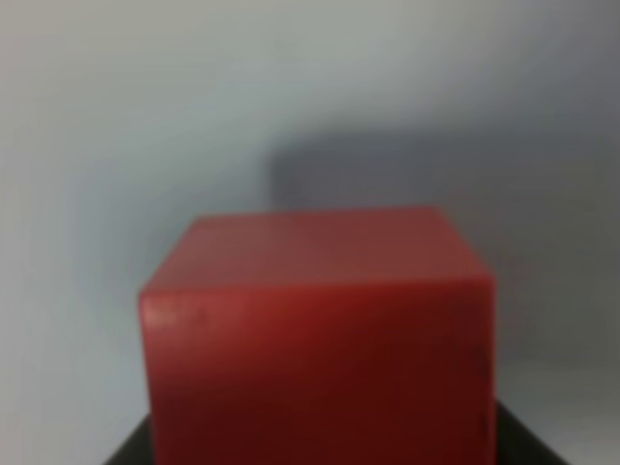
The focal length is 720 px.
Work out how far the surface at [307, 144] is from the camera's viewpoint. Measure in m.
0.144 m.
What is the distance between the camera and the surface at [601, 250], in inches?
5.3 in.
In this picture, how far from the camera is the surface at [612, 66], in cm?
12.7 cm.
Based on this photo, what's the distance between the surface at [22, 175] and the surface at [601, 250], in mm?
120 mm.
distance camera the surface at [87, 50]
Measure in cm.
14.8 cm.
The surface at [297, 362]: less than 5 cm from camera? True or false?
False.
